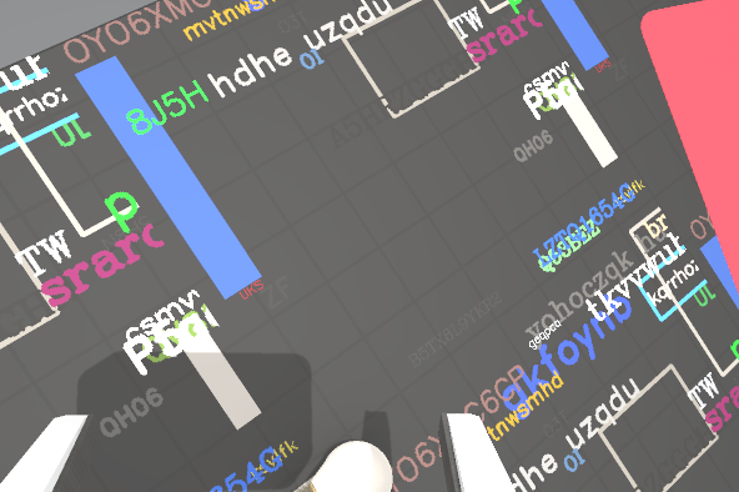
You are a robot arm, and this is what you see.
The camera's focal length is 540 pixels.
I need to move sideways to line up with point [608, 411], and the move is 125 mm right.
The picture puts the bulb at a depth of 168 mm.
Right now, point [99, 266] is 97 mm from the gripper tips.
